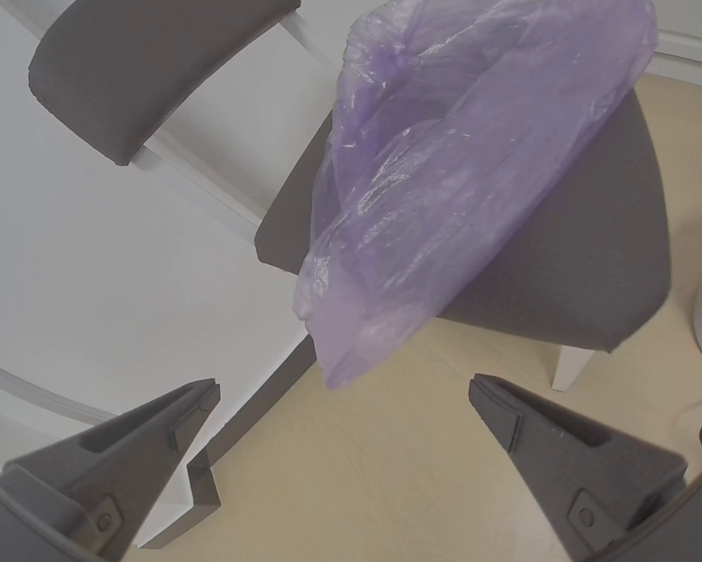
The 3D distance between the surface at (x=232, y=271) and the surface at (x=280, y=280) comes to 10 centimeters.
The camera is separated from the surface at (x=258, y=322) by 60 centimeters.
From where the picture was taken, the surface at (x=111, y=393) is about 49 centimeters away.
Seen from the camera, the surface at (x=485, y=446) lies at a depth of 44 centimeters.
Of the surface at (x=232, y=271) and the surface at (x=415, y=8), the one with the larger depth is the surface at (x=232, y=271).
